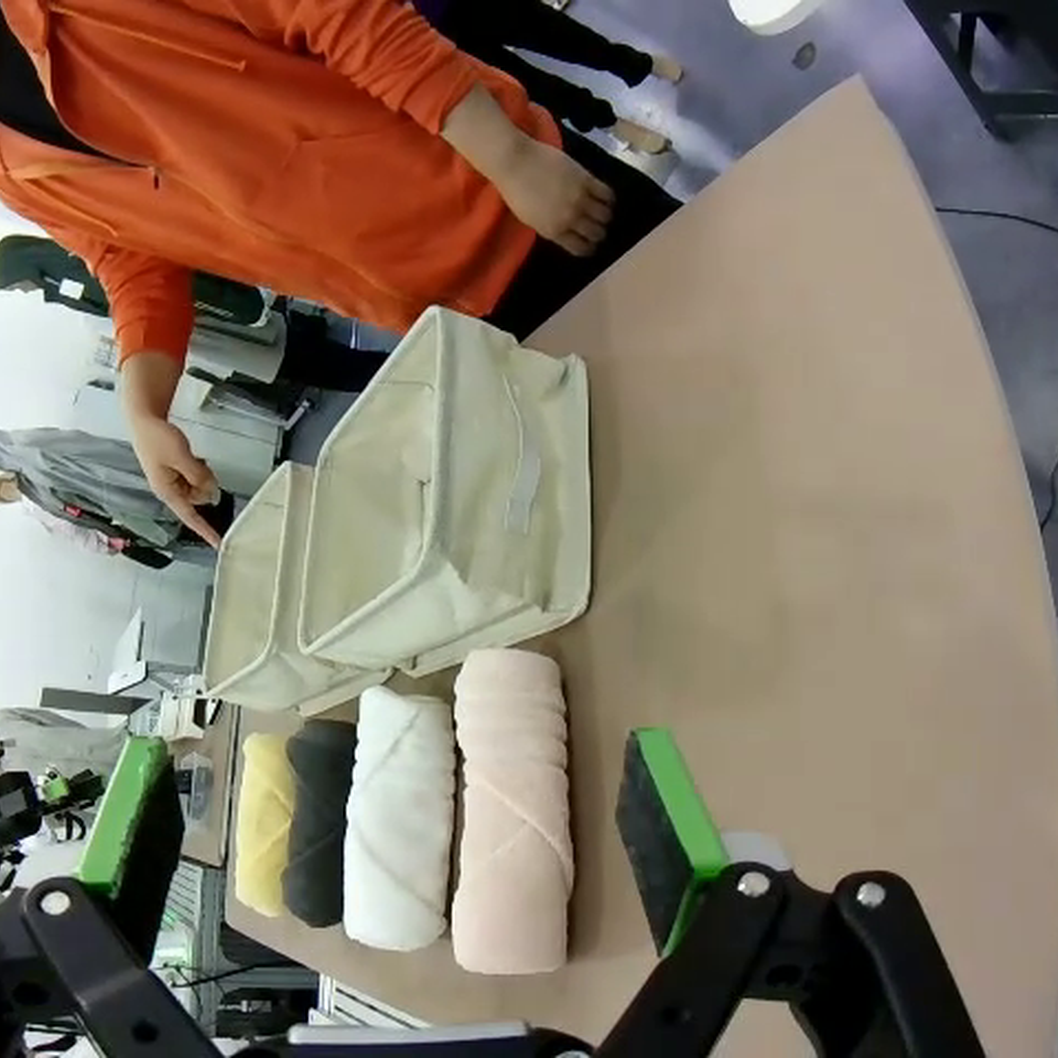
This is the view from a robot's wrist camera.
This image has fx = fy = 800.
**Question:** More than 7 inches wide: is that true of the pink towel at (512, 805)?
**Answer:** No.

